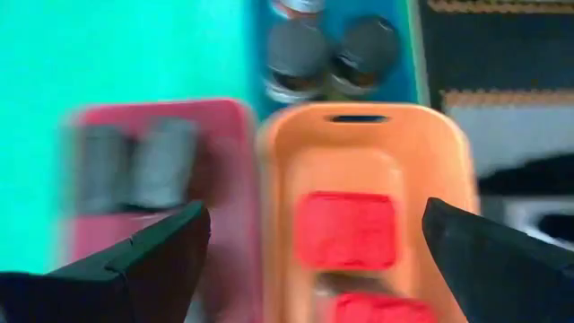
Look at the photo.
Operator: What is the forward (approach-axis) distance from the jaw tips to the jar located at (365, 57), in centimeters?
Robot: Something like 9.3 centimeters.
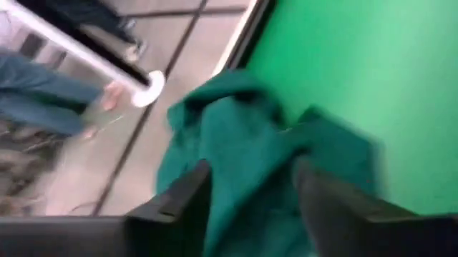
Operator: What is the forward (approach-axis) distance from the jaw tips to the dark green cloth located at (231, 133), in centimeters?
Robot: Something like 8.4 centimeters.
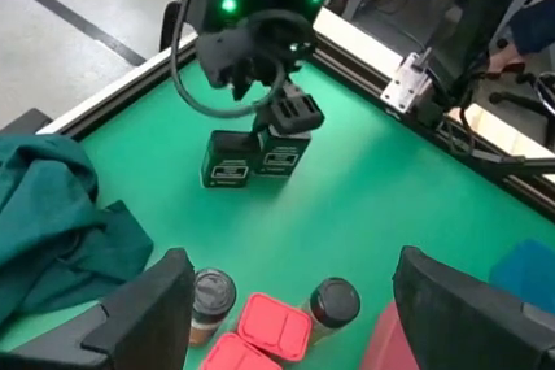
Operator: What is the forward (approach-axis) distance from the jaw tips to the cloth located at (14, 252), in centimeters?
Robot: Something like 23.4 centimeters.
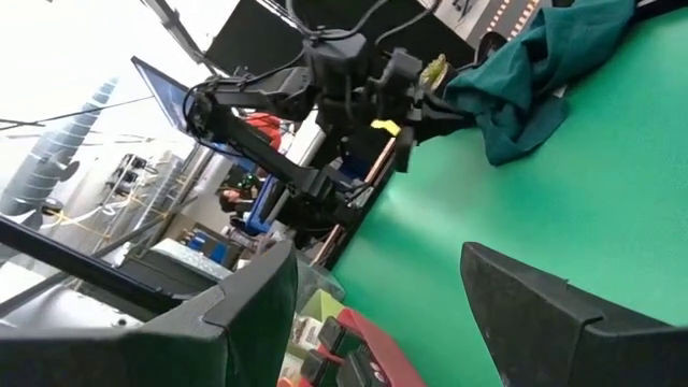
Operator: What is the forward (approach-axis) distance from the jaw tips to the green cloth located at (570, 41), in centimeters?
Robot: Something like 30.5 centimeters.
